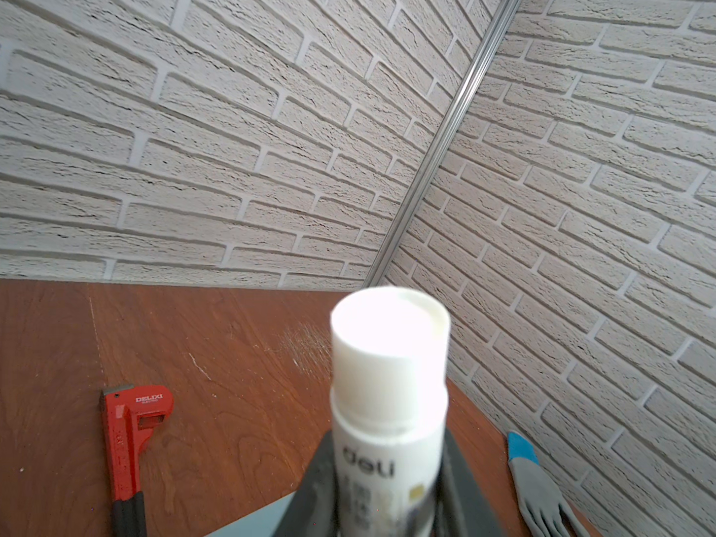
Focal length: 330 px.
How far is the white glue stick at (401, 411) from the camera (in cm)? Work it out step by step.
True size ≈ 2.4 cm
Edge pixels: (331, 411), (445, 412)
Apparent size = sqrt((445 - 331)^2 + (412 - 411)^2) = 114 px
Depth = focal length * true size / apparent size = 330 * 2.4 / 114 = 6.9 cm
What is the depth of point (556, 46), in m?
0.72
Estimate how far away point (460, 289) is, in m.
0.81
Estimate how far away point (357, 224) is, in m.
0.85
